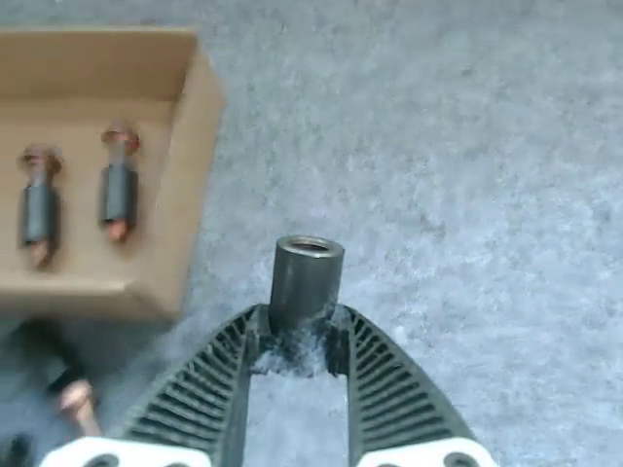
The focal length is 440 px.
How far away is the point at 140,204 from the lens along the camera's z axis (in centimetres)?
24.9

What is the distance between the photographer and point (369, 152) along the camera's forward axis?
0.852 feet

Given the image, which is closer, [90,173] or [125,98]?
[90,173]

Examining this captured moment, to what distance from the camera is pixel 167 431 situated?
8.0 centimetres

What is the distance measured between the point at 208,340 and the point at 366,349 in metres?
0.04

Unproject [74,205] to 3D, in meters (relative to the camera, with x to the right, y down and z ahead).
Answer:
(-0.142, -0.016, 0.251)

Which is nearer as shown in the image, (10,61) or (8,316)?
(8,316)

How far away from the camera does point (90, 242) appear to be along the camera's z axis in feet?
0.79

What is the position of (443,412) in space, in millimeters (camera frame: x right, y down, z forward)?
(23, 35, 86)

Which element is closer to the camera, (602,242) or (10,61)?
(602,242)

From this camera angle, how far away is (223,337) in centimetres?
10.9

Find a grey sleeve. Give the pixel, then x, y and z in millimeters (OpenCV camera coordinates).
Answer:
(305, 277), at (-4, 11, 108)

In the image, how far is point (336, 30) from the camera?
306 millimetres

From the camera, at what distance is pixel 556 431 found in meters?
0.19

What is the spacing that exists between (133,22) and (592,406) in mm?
367

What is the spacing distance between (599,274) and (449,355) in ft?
0.29

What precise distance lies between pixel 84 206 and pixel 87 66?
0.09m

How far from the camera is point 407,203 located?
243 mm
